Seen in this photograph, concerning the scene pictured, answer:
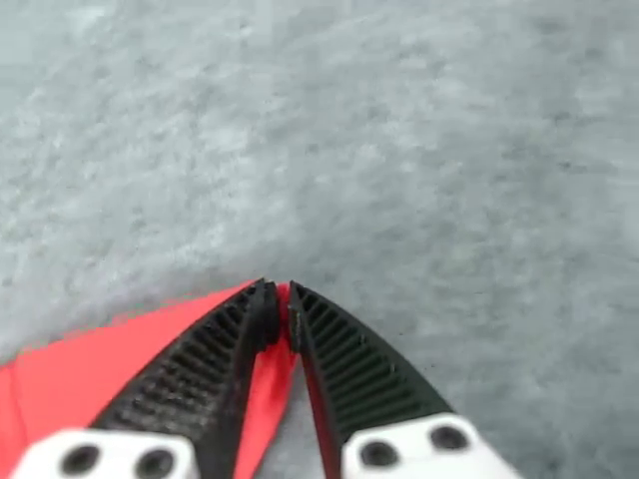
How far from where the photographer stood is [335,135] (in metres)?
0.168

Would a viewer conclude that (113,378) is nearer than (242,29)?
Yes

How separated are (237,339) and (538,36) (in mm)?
151

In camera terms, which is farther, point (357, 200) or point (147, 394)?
point (357, 200)

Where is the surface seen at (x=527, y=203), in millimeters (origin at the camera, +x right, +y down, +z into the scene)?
(75, -11, 161)

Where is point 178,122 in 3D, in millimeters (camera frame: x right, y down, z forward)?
(-51, -42, 173)

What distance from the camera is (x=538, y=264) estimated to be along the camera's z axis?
0.520 feet

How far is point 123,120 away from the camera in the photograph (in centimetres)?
17.4

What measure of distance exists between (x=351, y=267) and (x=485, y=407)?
64mm

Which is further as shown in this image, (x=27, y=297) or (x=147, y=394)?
(x=27, y=297)

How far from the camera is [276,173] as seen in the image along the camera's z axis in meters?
0.168

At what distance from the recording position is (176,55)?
175 mm

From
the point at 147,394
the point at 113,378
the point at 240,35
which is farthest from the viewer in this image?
the point at 240,35

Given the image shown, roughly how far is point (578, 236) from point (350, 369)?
109mm

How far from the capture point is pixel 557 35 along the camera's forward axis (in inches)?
6.51

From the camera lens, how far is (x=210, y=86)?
0.173 metres

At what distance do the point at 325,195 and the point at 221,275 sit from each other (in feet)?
0.158

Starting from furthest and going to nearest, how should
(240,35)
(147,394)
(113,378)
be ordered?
(240,35)
(113,378)
(147,394)

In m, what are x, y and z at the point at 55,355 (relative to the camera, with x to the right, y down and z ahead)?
(-0.082, 0.039, 0.145)

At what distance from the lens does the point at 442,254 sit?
0.526 feet

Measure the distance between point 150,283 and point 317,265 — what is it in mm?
61

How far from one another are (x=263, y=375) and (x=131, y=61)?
0.128 metres

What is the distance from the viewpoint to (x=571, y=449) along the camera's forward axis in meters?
0.150
